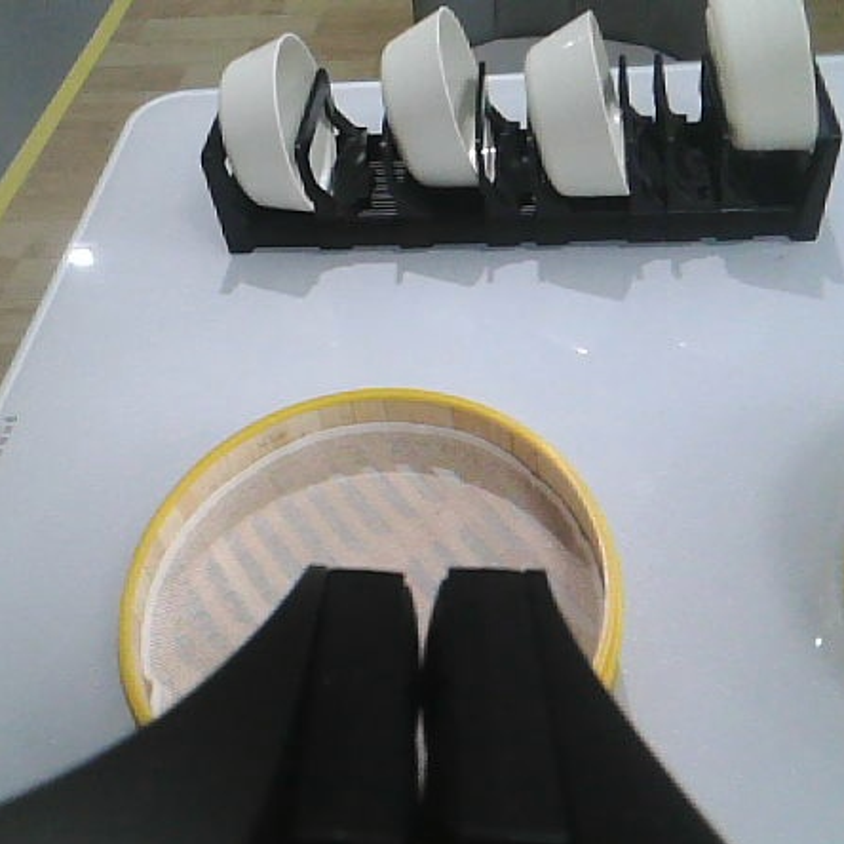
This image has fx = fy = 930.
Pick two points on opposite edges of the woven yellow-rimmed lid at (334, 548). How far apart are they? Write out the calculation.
Actual span ~ 21.4 cm
Edges: (131, 565), (607, 526)
Apparent span = sqrt((607 - 131)**2 + (565 - 526)**2) = 478 px
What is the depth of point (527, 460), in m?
0.464
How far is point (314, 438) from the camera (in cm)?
49.2
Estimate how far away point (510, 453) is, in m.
0.474
